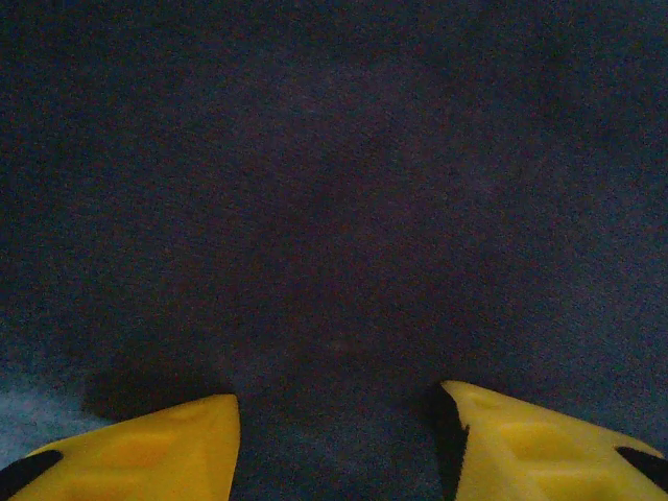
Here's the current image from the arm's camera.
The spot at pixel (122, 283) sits 0.088 meters from the camera.
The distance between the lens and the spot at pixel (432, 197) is 0.080 meters.
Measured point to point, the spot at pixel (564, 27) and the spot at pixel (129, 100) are 0.079 meters apart.
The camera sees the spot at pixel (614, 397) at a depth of 0.091 meters.
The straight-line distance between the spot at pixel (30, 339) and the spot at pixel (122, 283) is 0.027 meters.
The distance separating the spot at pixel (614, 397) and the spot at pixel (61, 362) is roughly 0.127 meters.
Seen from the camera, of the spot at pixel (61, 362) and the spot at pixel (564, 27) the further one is the spot at pixel (61, 362).
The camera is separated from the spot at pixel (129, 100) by 0.077 meters.
